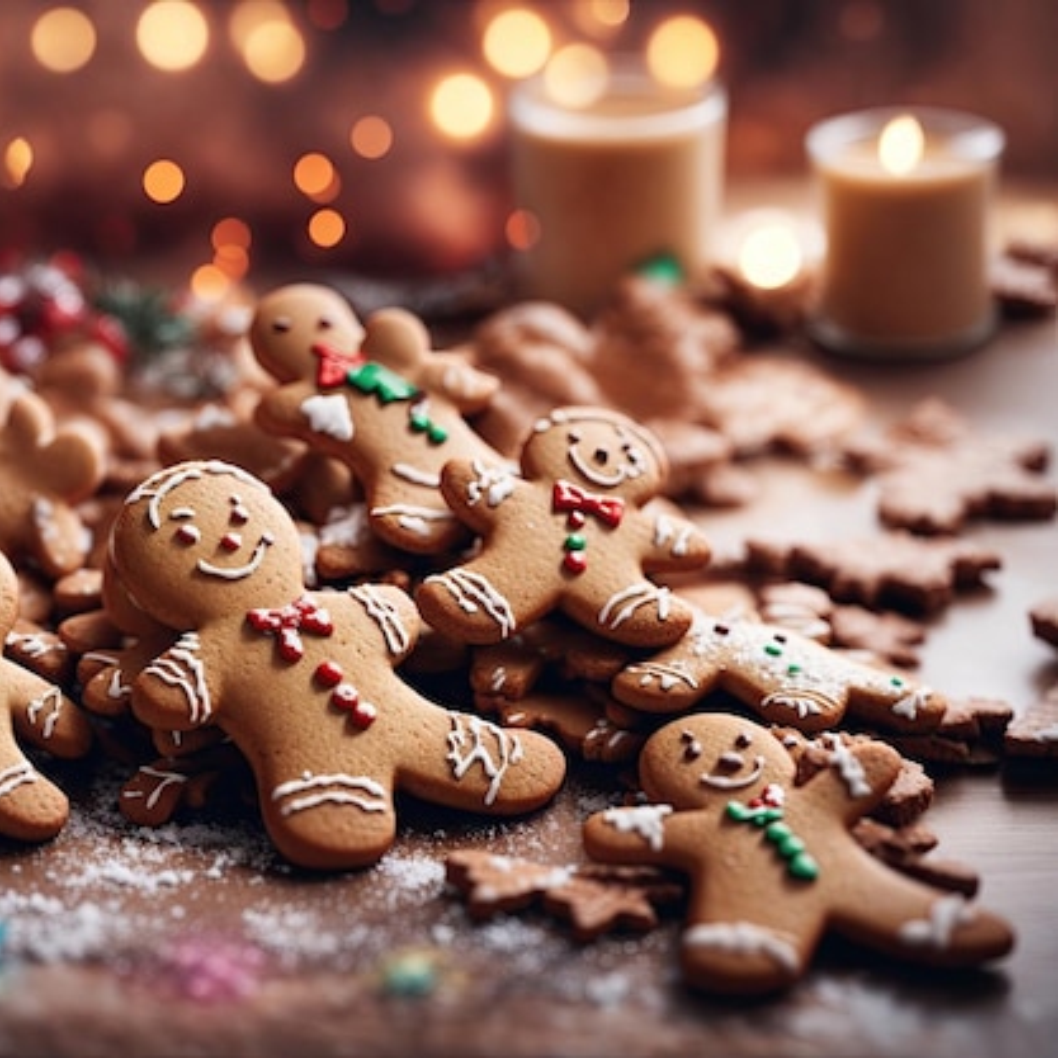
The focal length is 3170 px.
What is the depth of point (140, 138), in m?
0.99
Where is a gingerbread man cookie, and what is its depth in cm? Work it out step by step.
Location: (303, 676)
Opposite edges: (125, 508), (521, 813)
Apparent span = sqrt((521 - 125)**2 + (813 - 508)**2) = 500 px
Physical span ~ 10.4 cm
Distance = focal length * physical span / apparent span = 3170 * 10.4 / 500 = 65.9 cm
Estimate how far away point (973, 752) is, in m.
0.68
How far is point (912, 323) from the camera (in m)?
0.88
